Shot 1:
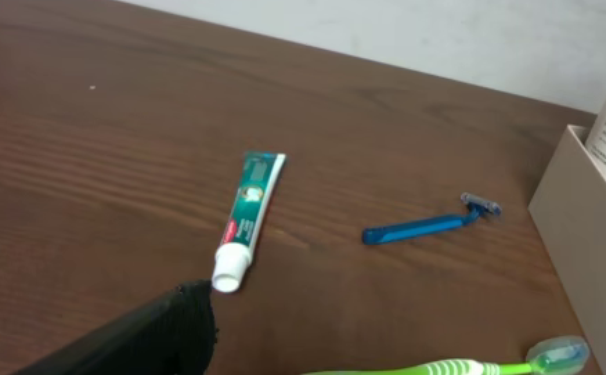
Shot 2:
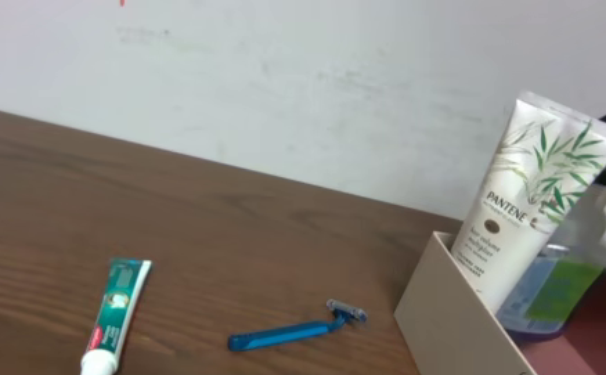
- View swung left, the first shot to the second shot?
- No
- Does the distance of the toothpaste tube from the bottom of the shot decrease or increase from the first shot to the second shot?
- Decrease
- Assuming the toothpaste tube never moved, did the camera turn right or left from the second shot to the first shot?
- Left
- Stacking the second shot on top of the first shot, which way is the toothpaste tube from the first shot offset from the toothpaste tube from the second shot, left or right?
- Right
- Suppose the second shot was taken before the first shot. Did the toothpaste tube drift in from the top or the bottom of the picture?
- The bottom
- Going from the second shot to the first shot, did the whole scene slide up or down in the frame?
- Up
